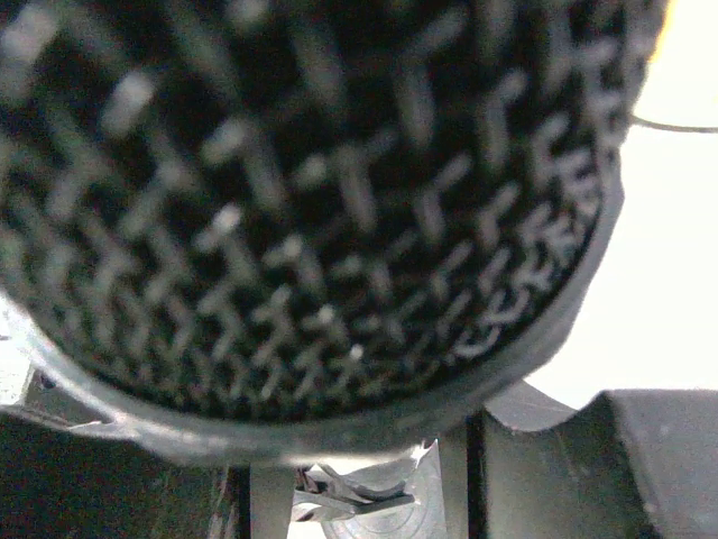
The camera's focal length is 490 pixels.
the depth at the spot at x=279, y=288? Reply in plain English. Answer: It's 4.9 cm away.
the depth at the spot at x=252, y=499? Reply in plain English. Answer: It's 7.4 cm away.
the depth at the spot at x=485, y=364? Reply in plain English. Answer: It's 6.0 cm away.
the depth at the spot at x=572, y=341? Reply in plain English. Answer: It's 38.5 cm away.
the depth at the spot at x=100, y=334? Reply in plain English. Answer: It's 5.2 cm away.
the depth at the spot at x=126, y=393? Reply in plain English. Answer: It's 5.8 cm away.
